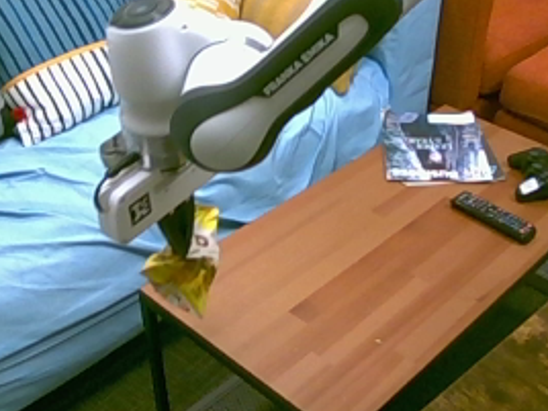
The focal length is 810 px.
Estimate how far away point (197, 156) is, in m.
0.788
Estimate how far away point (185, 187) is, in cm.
97.6
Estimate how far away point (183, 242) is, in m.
1.032
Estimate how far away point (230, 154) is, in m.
0.781
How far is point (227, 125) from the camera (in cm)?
76.4
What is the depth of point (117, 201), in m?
0.892
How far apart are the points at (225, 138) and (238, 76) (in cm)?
5.9
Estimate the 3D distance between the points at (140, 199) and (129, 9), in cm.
21.6
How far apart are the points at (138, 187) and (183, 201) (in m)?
0.099
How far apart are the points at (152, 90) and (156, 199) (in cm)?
15.2
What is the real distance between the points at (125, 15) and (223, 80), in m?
0.138
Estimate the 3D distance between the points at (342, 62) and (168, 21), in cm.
19.1
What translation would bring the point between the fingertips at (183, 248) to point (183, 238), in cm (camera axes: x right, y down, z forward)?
0.4, -1.5, -2.9
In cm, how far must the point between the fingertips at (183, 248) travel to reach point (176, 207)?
8.6
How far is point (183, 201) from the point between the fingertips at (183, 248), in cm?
8.8
